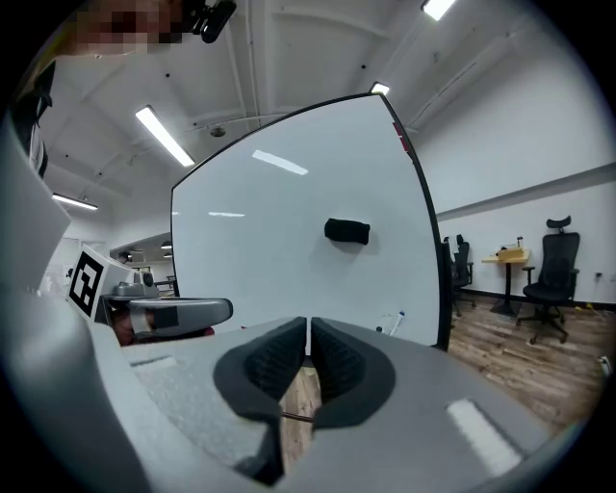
The marker at pixel <397, 323> has a depth from the camera of 36 cm.
The distance of pixel <233, 201> from the marker at pixel <397, 323> is about 71 cm.
From the viewpoint of this photo, pixel <393, 157> is 37 cm away.
In the comparison between pixel <421, 129> and pixel <280, 213>, the closer to the camera is pixel <280, 213>.
Pixel <233, 201> is at a depth of 53 cm.
The estimated depth of pixel <202, 312> from the camera is 12 cm.
The depth at pixel <428, 210> is 34 cm.
From the viewpoint of this photo, pixel <242, 178> is 52 cm away.
